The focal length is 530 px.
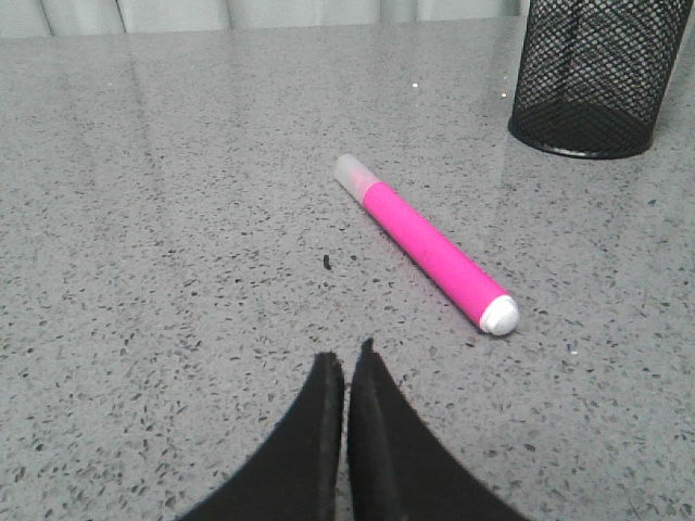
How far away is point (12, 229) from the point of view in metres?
0.252

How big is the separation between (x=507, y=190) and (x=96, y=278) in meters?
0.195

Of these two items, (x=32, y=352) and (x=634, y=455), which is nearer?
(x=634, y=455)

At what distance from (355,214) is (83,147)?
183mm

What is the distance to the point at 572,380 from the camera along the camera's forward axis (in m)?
0.172

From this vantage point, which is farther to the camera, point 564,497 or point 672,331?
point 672,331

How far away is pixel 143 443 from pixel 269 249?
9.9 cm

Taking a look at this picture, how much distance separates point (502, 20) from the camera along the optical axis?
0.567 m

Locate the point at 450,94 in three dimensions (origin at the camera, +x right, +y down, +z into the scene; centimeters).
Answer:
(7.4, -10.4, 38.8)

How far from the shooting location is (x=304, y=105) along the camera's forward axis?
0.377 metres

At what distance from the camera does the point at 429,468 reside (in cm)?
7.3

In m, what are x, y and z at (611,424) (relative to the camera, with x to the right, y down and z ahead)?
(0.077, 0.055, 0.158)

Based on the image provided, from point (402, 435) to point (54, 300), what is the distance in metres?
0.178

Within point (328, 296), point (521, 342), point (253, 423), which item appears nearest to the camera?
point (253, 423)

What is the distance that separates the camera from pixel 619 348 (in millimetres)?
183

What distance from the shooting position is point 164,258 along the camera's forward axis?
23.0 centimetres

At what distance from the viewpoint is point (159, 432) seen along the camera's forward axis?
15.9 cm
